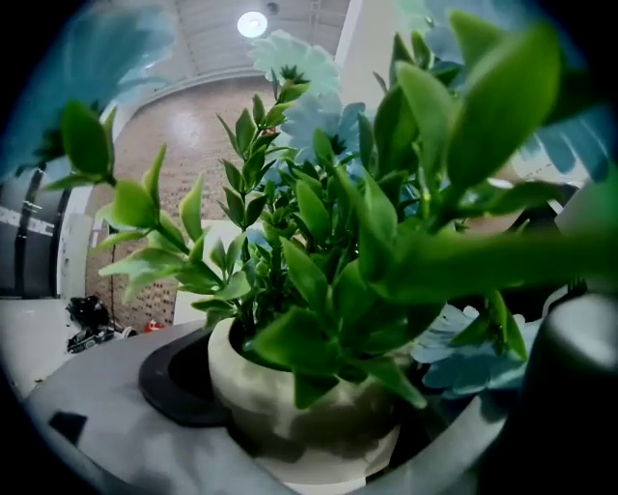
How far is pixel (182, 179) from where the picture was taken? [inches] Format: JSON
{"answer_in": 60.5}
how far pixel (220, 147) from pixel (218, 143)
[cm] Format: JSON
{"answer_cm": 10.5}
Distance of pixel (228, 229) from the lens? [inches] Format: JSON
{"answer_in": 58.1}
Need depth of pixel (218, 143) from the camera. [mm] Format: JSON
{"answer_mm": 1697}
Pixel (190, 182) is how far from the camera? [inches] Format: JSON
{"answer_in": 61.1}
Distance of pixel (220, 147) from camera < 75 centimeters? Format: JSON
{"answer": false}
